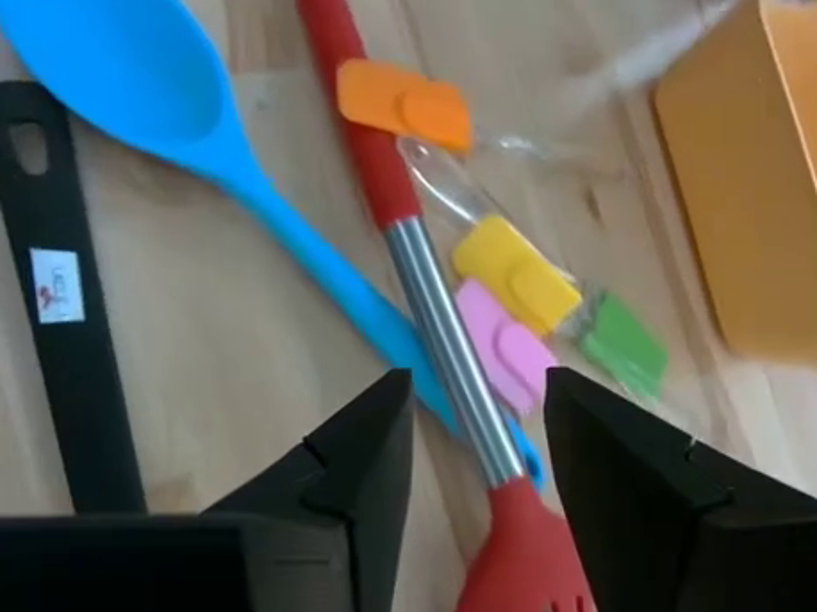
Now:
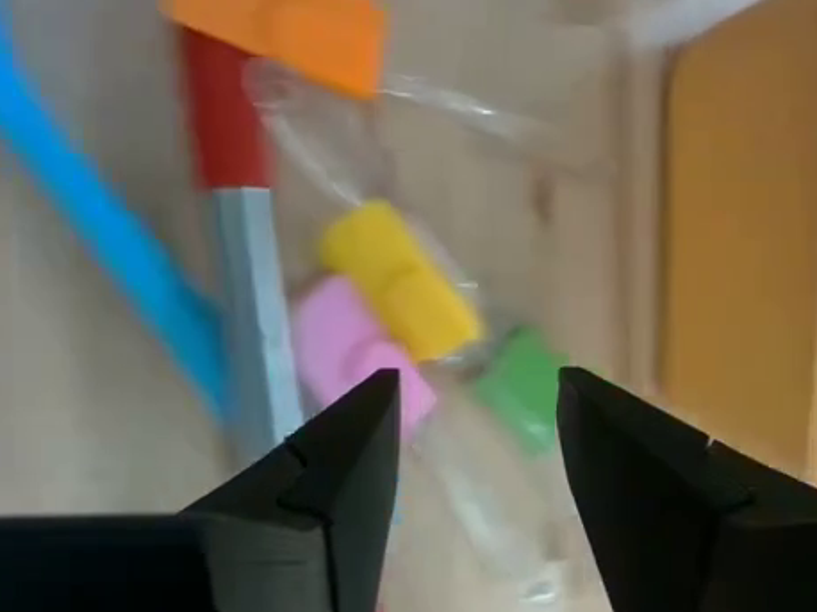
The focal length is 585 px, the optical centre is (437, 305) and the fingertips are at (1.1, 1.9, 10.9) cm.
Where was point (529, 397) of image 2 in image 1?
[623, 346]
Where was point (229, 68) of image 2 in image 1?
[387, 143]
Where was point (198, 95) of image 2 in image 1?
[361, 164]
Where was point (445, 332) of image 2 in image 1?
[556, 306]
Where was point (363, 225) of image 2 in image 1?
[482, 235]
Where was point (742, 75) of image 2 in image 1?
[709, 83]
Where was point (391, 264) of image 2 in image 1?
[508, 261]
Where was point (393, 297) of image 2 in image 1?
[515, 285]
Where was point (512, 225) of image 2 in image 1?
[576, 222]
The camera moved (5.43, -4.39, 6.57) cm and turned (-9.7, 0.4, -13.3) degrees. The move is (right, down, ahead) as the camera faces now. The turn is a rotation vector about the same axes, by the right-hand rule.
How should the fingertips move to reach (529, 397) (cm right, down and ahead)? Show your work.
Same point in image 1: (623, 346)
Lens distortion: small
Without the rotation = (623, 346) rotated by (9.7, -0.4, 13.3) degrees = (615, 289)
Parallax in y = 289 - 397 = -108 px
Pixels from centre = 289 - 305 = -16 px
Depth = (focal length * move down - pixels from centre * move ahead) / parallax = (585 * (-4.39) - (-16) * 6.57) / (-108) = (-2568.15 - (-105.12)) / (-108) = -2463.03 / (-108) = 22.8 cm
Right of the camera = (x - centre x) * depth / focal length = (529 - 437) * 22.8 / 585 = 3.6 cm
Down from the camera = (y - centre y) * depth / focal length = (397 - 305) * 22.8 / 585 = 3.6 cm
From the fingertips = (right, down, depth) - fingertips = (3.6, 3.6, 22.8) - (1.1, 1.9, 10.9) = (2.5, 1.7, 11.9) cm
Between the fingers? no
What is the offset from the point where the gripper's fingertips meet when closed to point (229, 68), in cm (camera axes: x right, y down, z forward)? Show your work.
Same point in image 1: (387, 143)
Lens distortion: small
Without the rotation = (387, 143) rotated by (9.7, -0.4, 13.3) degrees = (433, 22)
Parallax in x = 433 - 229 = 204 px
Pixels from centre = 433 - 437 = -4 px
Depth = (focal length * move right - pixels from centre * move ahead) / parallax = (585 * 5.43 - (-4) * 6.57) / 204 = (3176.55 - (-26.28)) / 204 = 3202.83 / 204 = 15.7 cm
Right of the camera = (x - centre x) * depth / focal length = (229 - 437) * 15.7 / 585 = -5.6 cm
Down from the camera = (y - centre y) * depth / focal length = (68 - 305) * 15.7 / 585 = -6.4 cm
From the fingertips = (right, down, depth) - fingertips = (-5.6, -6.4, 15.7) - (1.1, 1.9, 10.9) = (-6.7, -8.3, 4.8) cm
Between the fingers? no
